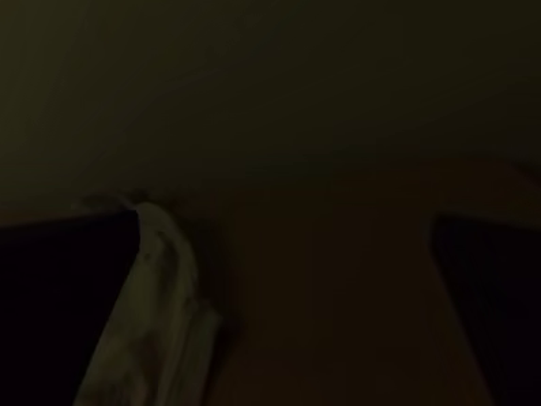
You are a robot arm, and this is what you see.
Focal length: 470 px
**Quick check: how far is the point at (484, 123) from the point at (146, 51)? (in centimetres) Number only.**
45.8

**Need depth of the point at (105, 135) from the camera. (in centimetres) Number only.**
58.4

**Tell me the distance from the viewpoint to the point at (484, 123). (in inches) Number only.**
23.2

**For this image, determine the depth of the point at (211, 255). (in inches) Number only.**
17.0

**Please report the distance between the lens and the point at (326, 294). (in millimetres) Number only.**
345

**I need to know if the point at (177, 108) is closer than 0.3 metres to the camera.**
No

